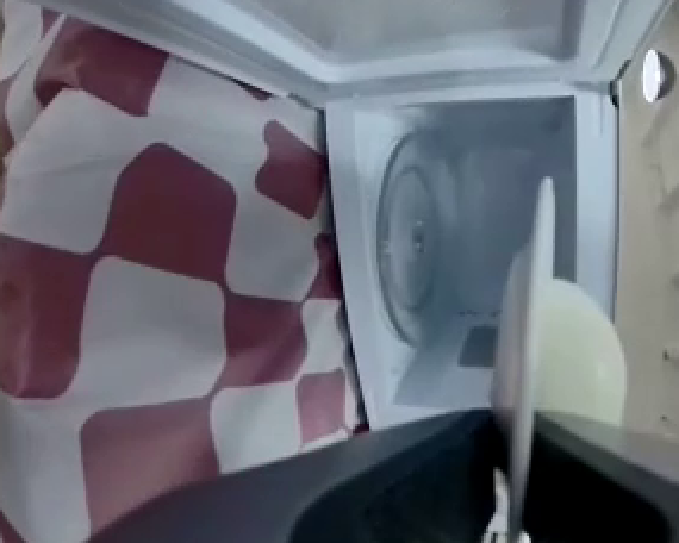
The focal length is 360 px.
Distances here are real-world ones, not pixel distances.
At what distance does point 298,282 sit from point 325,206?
0.253 ft

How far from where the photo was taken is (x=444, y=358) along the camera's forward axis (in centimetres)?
41.9

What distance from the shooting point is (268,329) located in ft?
0.94

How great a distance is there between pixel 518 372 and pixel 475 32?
183 mm

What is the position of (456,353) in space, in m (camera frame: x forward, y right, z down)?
(0.424, 0.137, 0.104)

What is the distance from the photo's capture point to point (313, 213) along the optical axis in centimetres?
33.0

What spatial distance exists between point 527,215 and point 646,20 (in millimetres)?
384

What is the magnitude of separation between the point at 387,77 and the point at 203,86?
4.65 inches

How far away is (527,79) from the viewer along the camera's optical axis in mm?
200

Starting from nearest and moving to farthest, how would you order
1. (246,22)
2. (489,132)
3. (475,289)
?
(246,22) → (489,132) → (475,289)

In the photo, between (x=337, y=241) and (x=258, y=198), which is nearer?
(x=258, y=198)

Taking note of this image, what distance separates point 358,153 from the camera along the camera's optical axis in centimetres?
31.0

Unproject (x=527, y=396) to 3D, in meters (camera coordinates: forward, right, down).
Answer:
(0.084, 0.047, 0.035)

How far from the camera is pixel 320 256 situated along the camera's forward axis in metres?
0.34

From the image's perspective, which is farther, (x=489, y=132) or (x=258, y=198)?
(x=489, y=132)

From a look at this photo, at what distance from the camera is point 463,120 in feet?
1.50

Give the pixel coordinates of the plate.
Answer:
(532, 317)

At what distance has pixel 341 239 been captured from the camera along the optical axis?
1.096ft
